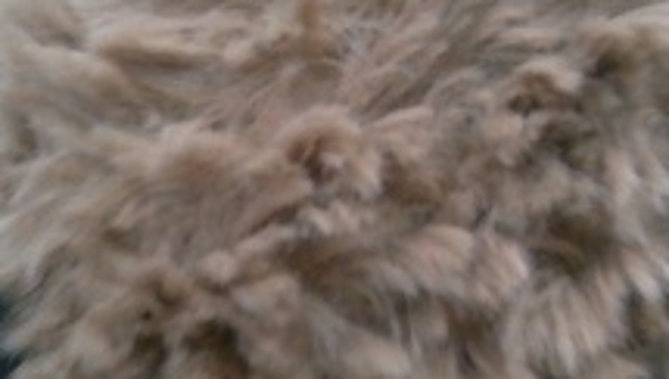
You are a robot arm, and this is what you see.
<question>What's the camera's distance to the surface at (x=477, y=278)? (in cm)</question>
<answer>6.1</answer>
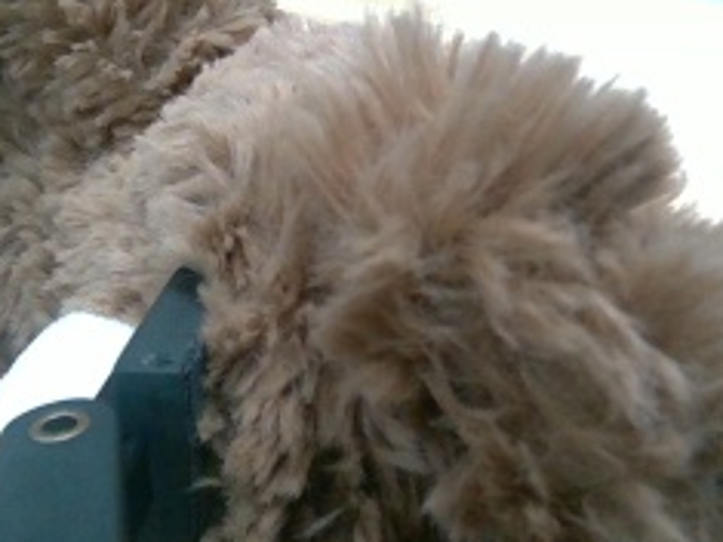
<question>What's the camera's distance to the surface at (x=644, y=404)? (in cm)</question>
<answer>6.6</answer>
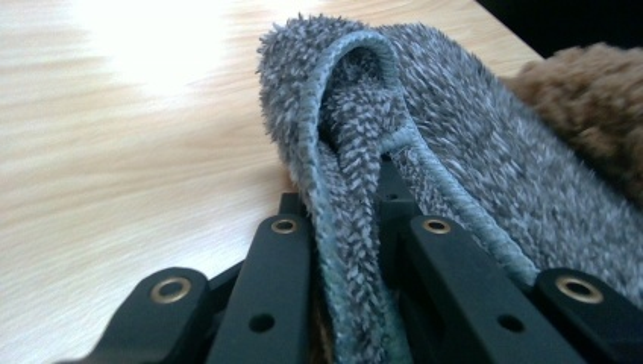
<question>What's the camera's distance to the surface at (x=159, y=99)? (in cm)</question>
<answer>24.2</answer>
